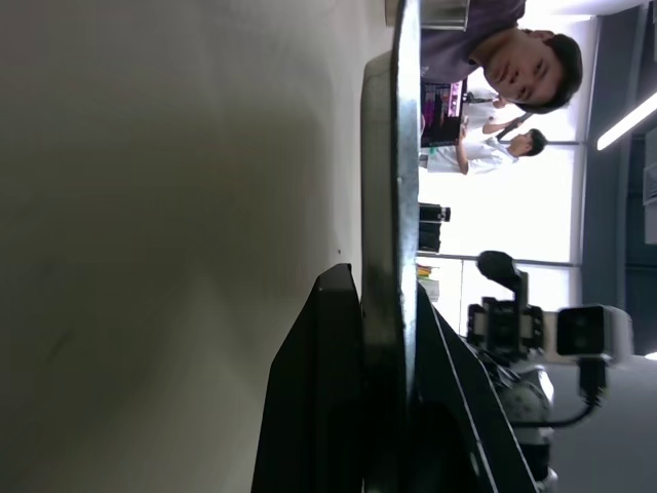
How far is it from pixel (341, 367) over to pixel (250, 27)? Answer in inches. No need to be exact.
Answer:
4 in
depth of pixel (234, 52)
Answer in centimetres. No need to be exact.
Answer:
10 cm
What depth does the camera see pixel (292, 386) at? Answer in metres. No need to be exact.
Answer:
0.06 m
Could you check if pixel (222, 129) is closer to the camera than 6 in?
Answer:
yes
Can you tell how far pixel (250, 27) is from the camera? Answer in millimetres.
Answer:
109 mm
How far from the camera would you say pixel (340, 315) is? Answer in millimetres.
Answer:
73 mm
